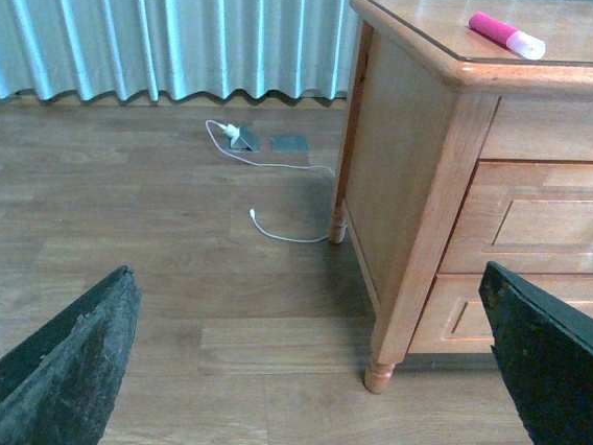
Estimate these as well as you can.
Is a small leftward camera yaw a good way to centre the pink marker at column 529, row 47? no
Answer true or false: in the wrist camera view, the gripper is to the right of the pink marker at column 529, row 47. false
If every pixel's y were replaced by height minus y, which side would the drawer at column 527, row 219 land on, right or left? right
